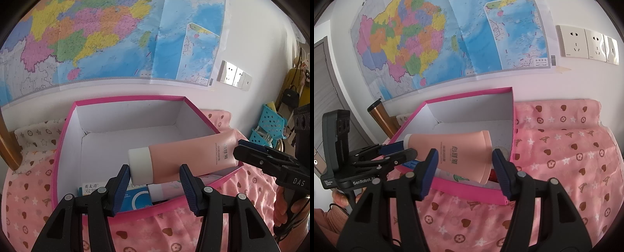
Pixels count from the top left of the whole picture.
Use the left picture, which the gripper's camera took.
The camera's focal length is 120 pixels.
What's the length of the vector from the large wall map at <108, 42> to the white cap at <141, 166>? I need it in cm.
approx. 26.8 centimeters
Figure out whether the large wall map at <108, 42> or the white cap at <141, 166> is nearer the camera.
the white cap
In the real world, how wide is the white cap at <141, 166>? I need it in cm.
approx. 2.2 centimeters
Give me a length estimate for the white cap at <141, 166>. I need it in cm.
approx. 3.8 centimeters
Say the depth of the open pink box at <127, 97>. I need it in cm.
approx. 26.8 centimeters
